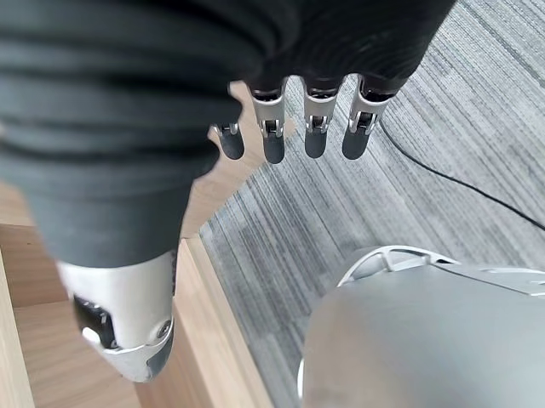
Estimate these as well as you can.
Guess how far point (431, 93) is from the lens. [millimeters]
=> The camera is 593 millimeters from point (431, 93).
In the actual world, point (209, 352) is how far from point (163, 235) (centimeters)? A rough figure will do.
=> Somewhere around 69 centimeters.
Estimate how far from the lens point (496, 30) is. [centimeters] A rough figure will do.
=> Estimated at 55 centimeters.
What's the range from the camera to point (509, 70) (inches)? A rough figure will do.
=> Close to 21 inches.
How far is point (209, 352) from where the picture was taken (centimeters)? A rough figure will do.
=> Looks like 66 centimeters.
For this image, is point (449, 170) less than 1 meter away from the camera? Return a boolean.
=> True
